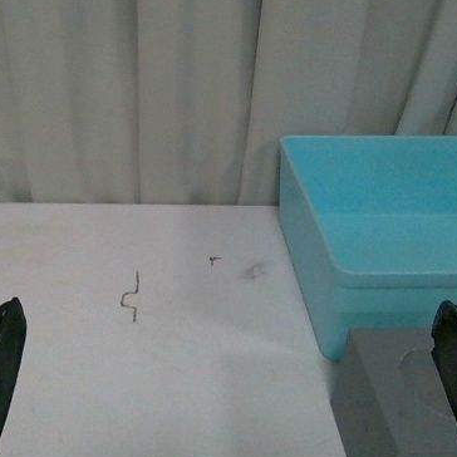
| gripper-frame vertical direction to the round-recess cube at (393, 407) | down |
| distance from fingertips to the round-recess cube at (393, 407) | 0.239 m |
